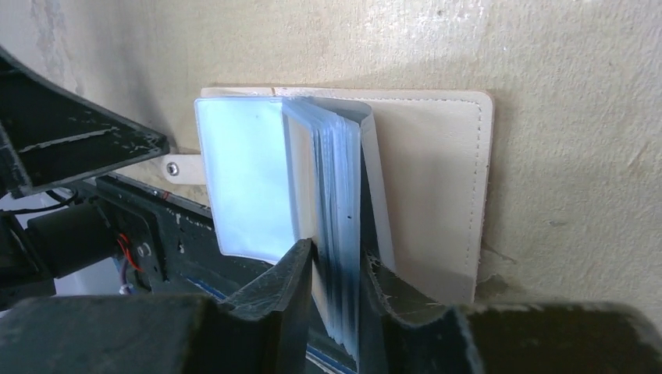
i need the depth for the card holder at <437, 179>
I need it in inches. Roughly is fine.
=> 5
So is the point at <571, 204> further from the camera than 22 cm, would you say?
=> No.
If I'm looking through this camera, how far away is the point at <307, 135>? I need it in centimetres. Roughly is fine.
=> 14
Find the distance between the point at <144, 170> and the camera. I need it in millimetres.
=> 291
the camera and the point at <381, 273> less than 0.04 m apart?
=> No.
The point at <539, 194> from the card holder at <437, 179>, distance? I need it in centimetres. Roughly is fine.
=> 3
